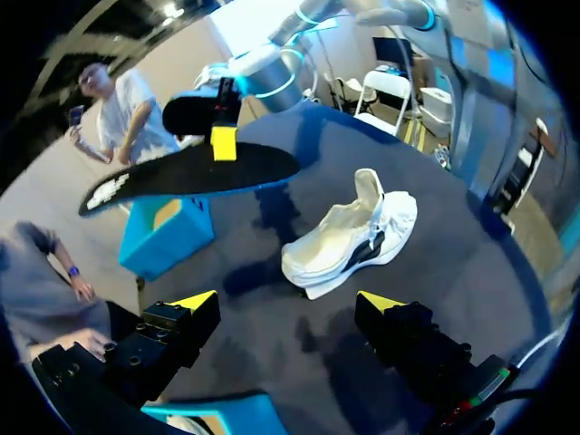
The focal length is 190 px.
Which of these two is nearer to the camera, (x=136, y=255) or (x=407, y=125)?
(x=136, y=255)

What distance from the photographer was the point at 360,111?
1884 millimetres

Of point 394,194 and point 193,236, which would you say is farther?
point 193,236

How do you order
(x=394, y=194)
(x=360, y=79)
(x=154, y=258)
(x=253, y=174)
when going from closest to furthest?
1. (x=253, y=174)
2. (x=394, y=194)
3. (x=154, y=258)
4. (x=360, y=79)

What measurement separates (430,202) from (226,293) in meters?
0.513

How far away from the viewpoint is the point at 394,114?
188.6 centimetres

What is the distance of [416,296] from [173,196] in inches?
14.86

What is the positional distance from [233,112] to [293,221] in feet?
0.947

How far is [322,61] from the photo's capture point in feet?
5.210

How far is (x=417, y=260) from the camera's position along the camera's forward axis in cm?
30.1

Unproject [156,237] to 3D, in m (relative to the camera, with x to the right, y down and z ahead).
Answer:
(-0.337, 0.041, 0.406)

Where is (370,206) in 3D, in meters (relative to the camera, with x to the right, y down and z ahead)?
(0.136, -0.026, 0.298)

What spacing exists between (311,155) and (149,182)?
0.521 metres

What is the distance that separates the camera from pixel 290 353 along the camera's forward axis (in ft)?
0.932

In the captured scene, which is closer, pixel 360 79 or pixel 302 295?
pixel 302 295

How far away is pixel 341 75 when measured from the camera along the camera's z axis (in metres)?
1.802

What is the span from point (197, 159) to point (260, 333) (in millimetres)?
320

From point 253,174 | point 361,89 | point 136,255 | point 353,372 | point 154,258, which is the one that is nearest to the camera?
point 253,174

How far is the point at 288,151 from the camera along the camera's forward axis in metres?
0.636

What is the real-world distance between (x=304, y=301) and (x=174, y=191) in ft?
0.966

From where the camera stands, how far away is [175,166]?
0.151 metres

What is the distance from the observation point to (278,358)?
0.284m

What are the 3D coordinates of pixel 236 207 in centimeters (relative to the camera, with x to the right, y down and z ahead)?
(-15.1, -4.1, 55.0)
